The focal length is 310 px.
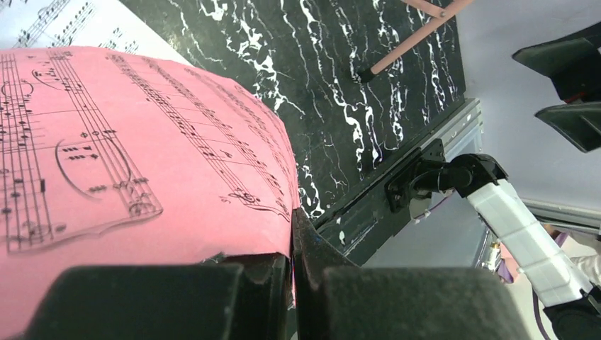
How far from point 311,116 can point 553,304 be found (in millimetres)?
444

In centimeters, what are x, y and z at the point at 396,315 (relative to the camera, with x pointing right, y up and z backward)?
(1.0, -1.4, -3.1)

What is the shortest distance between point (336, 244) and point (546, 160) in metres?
0.569

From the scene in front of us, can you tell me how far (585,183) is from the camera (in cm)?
67.3

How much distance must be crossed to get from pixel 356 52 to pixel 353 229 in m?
0.299

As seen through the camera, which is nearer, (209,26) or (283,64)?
(209,26)

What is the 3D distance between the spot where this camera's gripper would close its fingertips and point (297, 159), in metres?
0.302

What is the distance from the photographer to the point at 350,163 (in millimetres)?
517

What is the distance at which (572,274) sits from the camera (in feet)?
1.432

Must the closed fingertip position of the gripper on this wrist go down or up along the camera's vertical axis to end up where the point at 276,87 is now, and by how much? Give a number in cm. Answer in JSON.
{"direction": "up", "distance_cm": 13.2}

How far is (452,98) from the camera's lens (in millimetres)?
687

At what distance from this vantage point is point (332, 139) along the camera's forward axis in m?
0.484

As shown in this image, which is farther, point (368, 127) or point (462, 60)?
point (462, 60)

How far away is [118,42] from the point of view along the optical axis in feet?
0.890

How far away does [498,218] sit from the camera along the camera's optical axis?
49.2 centimetres

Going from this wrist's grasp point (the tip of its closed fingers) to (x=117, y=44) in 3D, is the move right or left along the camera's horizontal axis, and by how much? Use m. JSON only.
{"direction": "left", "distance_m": 0.157}

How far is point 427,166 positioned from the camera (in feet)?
1.977

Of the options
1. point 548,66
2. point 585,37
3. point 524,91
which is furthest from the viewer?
point 524,91

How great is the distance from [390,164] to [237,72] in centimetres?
34.4

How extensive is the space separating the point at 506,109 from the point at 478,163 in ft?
1.012

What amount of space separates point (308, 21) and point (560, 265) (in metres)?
0.506

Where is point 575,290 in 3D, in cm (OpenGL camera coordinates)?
(39.3, -16.5, -42.4)

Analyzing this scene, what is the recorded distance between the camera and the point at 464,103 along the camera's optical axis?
2.366ft

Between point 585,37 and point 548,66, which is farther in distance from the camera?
point 548,66

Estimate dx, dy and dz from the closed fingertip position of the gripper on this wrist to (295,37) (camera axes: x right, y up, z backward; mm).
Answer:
(3, 203, -270)

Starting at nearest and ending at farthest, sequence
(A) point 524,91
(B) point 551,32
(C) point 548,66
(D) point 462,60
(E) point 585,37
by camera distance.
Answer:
(E) point 585,37
(C) point 548,66
(B) point 551,32
(A) point 524,91
(D) point 462,60

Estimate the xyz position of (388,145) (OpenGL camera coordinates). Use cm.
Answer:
(17.3, 5.1, -57.1)
